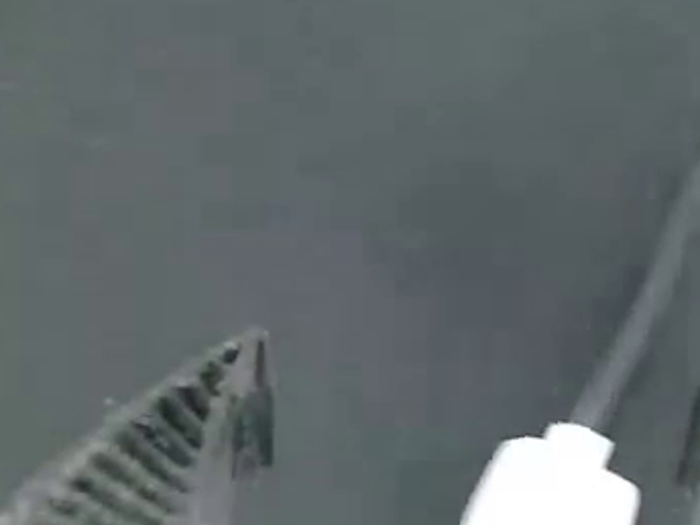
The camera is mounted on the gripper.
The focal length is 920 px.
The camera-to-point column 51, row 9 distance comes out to 22 cm.
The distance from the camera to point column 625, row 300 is 25 cm.
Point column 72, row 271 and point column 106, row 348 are 2 cm apart.
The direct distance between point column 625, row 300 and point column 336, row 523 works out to 10 cm.
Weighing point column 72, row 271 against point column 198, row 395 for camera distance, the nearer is point column 198, row 395.
